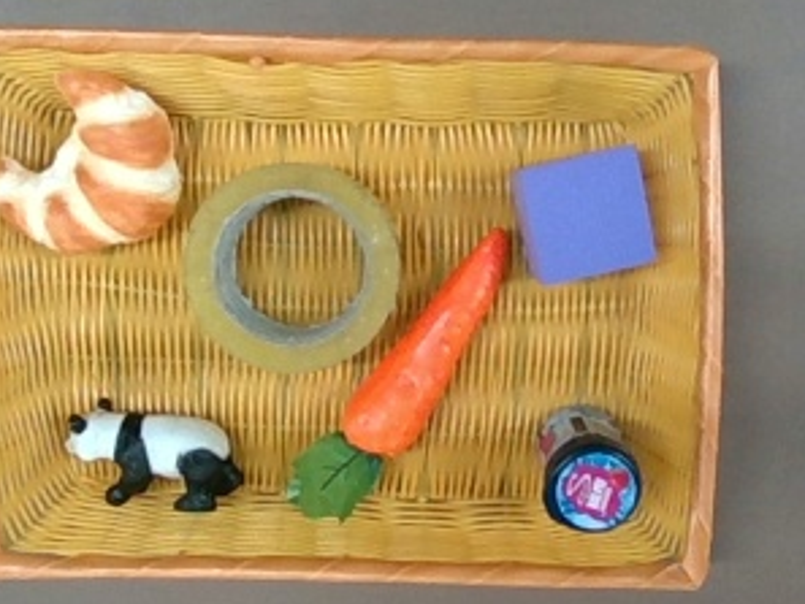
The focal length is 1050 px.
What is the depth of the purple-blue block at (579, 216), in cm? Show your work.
Actual size ≈ 6.4 cm
Edges: (521, 228), (646, 203)
Apparent size = √((646 − 521)² + (228 − 203)²) = 127 px
Depth = focal length × actual size ÷ apparent size = 1050 × 6.4 ÷ 127 = 52.9 cm
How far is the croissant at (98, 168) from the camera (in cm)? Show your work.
Actual size ≈ 9.5 cm
Edges: (45, 244), (148, 98)
Apparent size = √((148 − 45)² + (244 − 98)²) = 179 px
Depth = focal length × actual size ÷ apparent size = 1050 × 9.5 ÷ 179 = 55.7 cm
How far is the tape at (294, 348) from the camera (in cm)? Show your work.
Actual size ≈ 11.1 cm
Edges: (185, 268), (399, 268)
Apparent size = 399 − 185 = 214 px
Depth = focal length × actual size ÷ apparent size = 1050 × 11.1 ÷ 214 = 54.5 cm
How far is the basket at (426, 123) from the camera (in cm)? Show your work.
Actual size ≈ 27.9 cm
Edges: (319, 577), (327, 38)
Apparent size = √((327 − 319)² + (577 − 38)²) = 539 px
Depth = focal length × actual size ÷ apparent size = 1050 × 27.9 ÷ 539 = 54.4 cm
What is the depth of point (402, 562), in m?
0.57
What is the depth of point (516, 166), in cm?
58.9
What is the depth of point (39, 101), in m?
0.56
